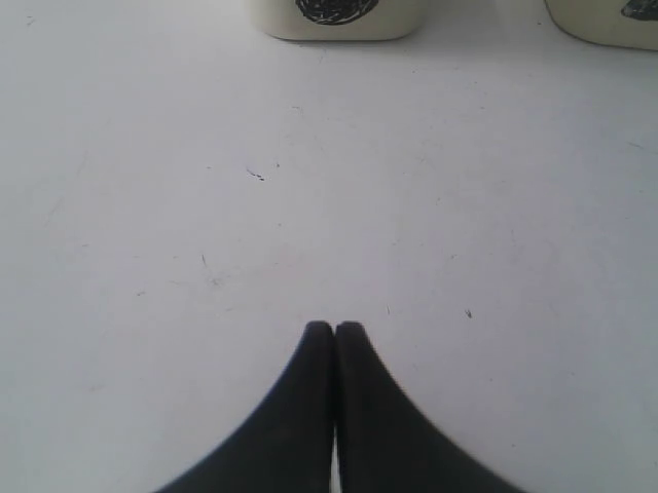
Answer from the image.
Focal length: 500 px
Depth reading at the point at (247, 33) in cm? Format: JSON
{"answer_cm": 43.2}

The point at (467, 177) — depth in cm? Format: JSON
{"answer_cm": 32.6}

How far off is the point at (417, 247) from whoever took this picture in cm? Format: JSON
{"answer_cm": 28.2}

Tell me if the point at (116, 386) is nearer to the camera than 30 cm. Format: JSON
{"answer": true}

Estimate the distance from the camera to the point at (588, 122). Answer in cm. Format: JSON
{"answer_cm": 37.9}

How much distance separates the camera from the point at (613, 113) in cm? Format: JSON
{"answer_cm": 39.0}

